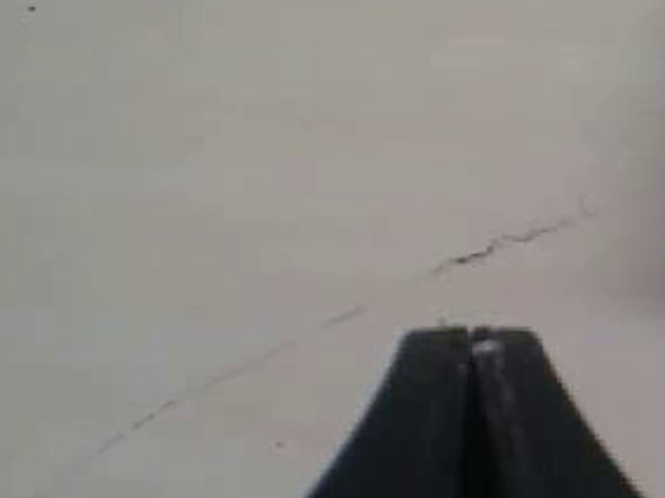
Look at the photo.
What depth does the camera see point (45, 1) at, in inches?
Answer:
Approximately 20.6 inches
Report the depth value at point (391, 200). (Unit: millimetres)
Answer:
Approximately 411 millimetres
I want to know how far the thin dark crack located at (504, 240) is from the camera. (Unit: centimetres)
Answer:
Approximately 39.2 centimetres
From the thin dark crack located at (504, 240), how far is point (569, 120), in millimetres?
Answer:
Approximately 75 millimetres
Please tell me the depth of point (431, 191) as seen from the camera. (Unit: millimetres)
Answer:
Approximately 413 millimetres
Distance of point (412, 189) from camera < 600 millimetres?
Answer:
Yes
